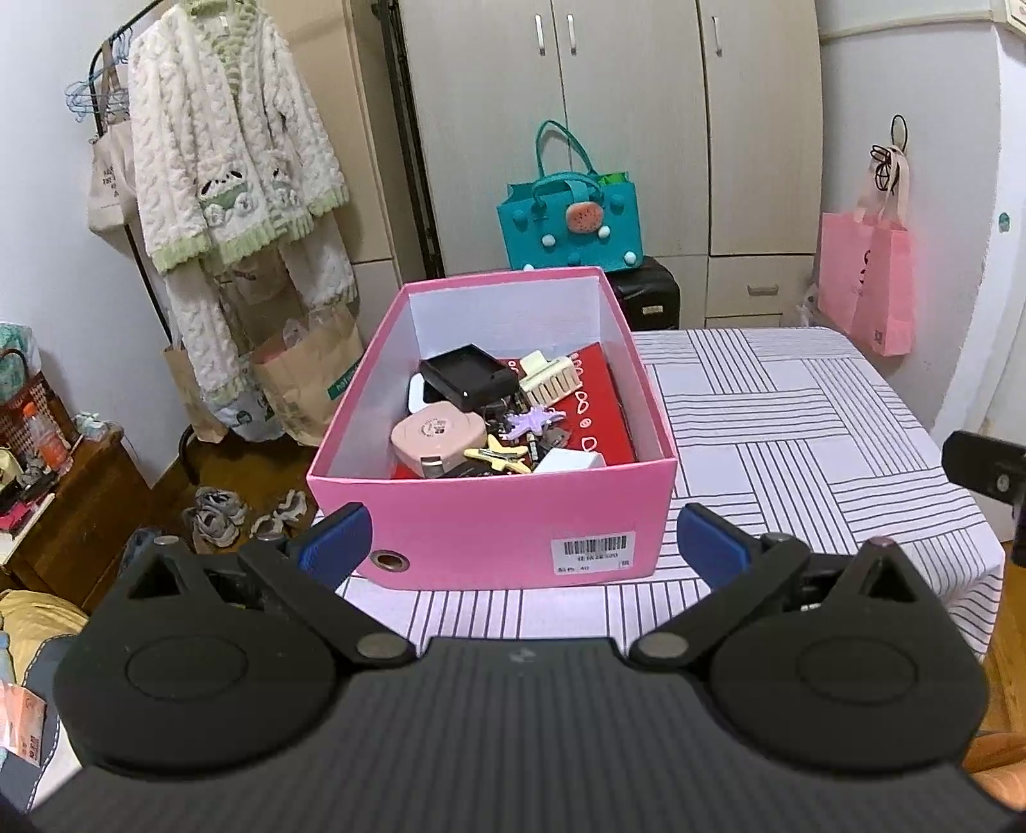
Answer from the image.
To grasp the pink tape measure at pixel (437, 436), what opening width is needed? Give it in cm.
7.7cm

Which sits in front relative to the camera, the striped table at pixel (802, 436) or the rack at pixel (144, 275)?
The striped table

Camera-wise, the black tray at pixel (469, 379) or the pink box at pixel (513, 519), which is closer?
The pink box

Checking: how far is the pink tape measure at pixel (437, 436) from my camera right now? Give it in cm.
39.3cm

